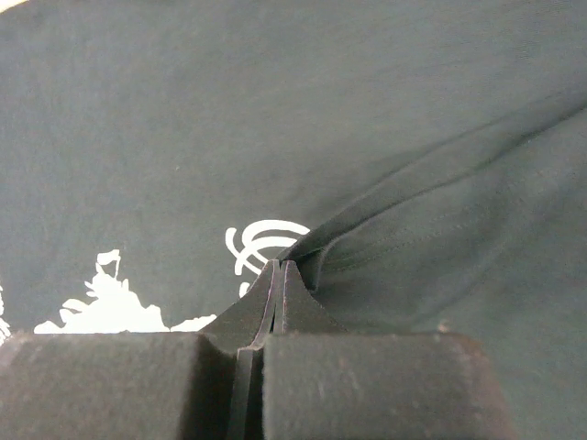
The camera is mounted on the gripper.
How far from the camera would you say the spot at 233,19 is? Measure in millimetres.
182 millimetres.
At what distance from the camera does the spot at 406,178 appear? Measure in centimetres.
16.7 centimetres.
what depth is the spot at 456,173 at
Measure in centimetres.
16.1 centimetres.
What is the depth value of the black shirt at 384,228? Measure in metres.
0.167 metres.
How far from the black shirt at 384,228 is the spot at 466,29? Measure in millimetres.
95 millimetres.
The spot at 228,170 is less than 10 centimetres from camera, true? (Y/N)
N.
